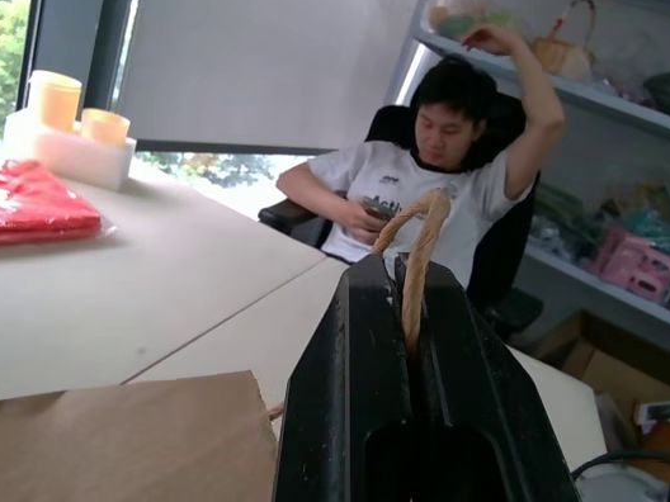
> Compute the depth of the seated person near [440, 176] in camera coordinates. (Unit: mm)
Maybe 1204mm.
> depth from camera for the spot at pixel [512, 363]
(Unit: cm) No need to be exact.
7cm or so.
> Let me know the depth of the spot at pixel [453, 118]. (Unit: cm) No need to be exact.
It's about 110cm away.
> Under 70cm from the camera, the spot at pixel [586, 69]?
Nope
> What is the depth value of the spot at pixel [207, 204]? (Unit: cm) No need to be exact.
It's 76cm away.
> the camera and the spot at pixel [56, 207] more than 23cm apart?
Yep
